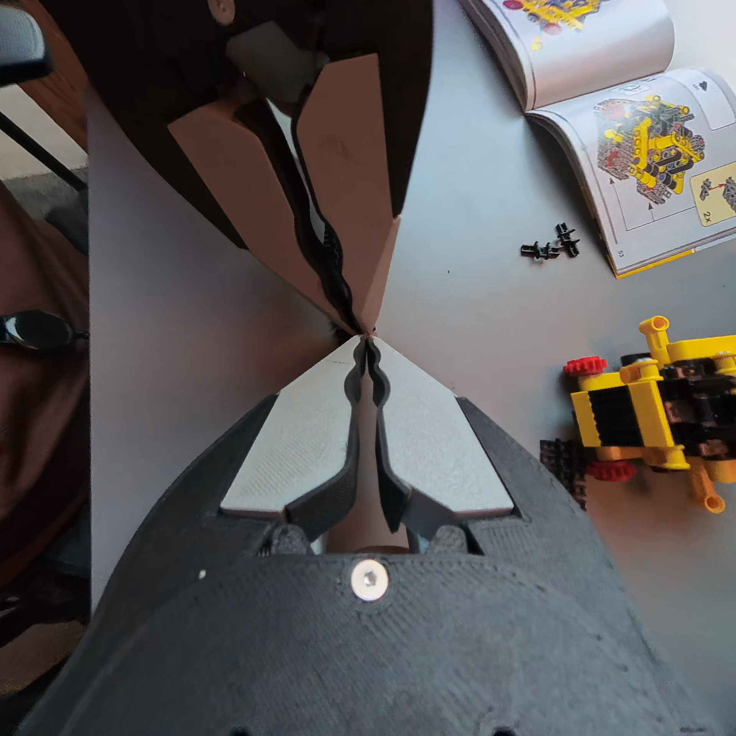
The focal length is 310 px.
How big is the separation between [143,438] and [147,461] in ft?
0.04

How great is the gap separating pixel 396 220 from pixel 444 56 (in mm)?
186

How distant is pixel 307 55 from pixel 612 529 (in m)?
0.22

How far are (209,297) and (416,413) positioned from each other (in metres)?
0.14

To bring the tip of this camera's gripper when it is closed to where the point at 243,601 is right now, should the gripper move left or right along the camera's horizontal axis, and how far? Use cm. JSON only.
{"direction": "left", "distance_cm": 1.9}

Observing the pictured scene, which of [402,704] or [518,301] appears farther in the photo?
[518,301]

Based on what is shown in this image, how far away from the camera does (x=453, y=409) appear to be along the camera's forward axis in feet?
0.30

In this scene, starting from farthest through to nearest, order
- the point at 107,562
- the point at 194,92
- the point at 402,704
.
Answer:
the point at 107,562 > the point at 194,92 > the point at 402,704

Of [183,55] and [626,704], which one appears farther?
[183,55]

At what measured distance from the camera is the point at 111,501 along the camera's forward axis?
5.81 inches

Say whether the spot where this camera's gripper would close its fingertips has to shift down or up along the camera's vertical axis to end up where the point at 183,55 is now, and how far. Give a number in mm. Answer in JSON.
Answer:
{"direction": "up", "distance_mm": 63}

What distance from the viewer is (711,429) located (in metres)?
0.11

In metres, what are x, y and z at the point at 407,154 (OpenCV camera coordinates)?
(0.012, -0.063, 0.091)

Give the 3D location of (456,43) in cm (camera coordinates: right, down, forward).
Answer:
(5.9, -21.5, 20.5)

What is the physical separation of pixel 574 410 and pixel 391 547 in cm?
10.9

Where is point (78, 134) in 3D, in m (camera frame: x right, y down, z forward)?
(-0.801, -0.644, 0.853)

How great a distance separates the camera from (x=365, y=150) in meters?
0.09

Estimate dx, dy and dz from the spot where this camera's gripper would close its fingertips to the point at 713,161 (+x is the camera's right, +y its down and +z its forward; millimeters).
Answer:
(195, -102, 21)

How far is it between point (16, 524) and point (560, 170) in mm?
427

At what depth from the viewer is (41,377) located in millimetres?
213

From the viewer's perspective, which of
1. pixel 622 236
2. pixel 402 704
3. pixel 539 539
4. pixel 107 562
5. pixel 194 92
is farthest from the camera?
pixel 622 236

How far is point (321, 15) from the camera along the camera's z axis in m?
0.07

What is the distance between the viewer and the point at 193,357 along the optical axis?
162 millimetres

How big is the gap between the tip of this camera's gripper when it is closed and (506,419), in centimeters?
8.1

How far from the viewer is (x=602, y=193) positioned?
0.17 m

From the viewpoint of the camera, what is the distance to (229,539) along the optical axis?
5.9cm

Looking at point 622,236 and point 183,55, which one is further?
point 622,236
